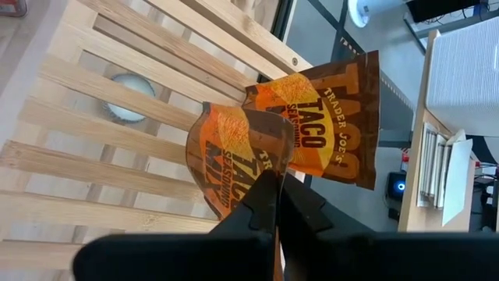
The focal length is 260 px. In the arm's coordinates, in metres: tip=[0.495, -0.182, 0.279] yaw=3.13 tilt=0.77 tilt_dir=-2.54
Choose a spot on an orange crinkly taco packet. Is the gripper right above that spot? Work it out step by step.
Orange crinkly taco packet: pixel (234, 156)
Going straight down, the gripper lands at: (229, 177)
Error right in the image ≈ 0.001 m
Error up in the image ≈ 0.011 m
Image right, in the arm's axes = (cos(yaw), sin(yaw)) = (cos(3.13), sin(3.13)) = (-1.000, 0.012)
Image up, in the arm's axes = (-sin(yaw), cos(yaw)) = (-0.012, -1.000)
Move = error right × image right + error up × image up = 0.001 × (-1.000, 0.012) + 0.011 × (-0.012, -1.000) = (-0.001, -0.011) m
New position = tip + move = (0.495, -0.182) + (-0.001, -0.011) = (0.494, -0.193) m
Length of the move = √((-0.001)² + (-0.011)²) = 0.011 m
Lined up (within 0.02 m)? 0.011 < 0.02, so yes
